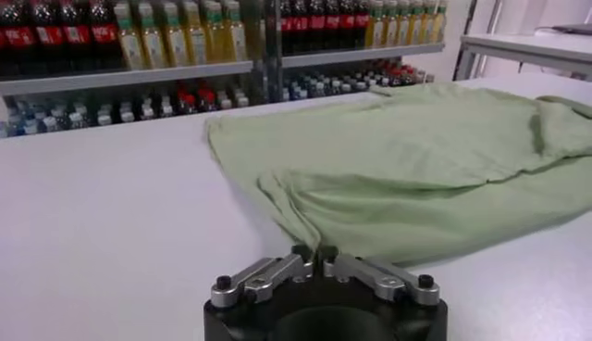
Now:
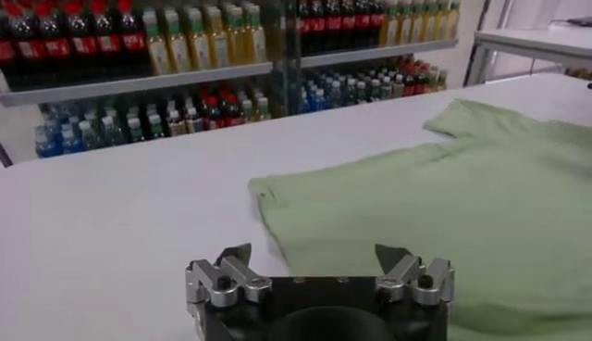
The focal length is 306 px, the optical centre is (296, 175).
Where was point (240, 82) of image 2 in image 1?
[221, 82]
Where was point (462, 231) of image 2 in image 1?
[428, 227]
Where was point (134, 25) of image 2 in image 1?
[104, 16]
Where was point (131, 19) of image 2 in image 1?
[101, 11]
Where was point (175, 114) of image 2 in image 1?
[150, 112]
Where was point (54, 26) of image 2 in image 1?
[15, 14]
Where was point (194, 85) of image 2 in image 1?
[172, 83]
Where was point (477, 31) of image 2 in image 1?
[464, 35]
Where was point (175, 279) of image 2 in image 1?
[64, 282]
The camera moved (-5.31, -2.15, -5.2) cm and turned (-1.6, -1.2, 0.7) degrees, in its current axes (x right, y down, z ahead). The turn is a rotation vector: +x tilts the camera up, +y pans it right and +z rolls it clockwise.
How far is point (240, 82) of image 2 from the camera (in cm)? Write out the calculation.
In image 1: (221, 82)
Lens distortion: small
Corrected for the turn = (221, 82) rotated by (1.6, 1.2, -0.7) degrees = (226, 74)
Parallax in x = 226 - 240 = -14 px
Pixels from centre = 226 - 296 = -70 px
Depth = (focal length * move right - pixels from centre * move ahead) / parallax = (306 * (-5.31) - (-70) * (-5.2)) / (-14) = (-1624.86 - 364) / (-14) = -1988.86 / (-14) = 142.1 cm
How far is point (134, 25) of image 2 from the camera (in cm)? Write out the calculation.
In image 1: (104, 16)
Lens distortion: small
Corrected for the turn = (104, 16) rotated by (1.6, 1.2, -0.7) degrees = (108, 9)
Parallax in x = 108 - 134 = -26 px
Pixels from centre = 108 - 296 = -188 px
Depth = (focal length * move right - pixels from centre * move ahead) / parallax = (306 * (-5.31) - (-188) * (-5.2)) / (-26) = (-1624.86 - 977.6) / (-26) = -2602.46 / (-26) = 100.1 cm
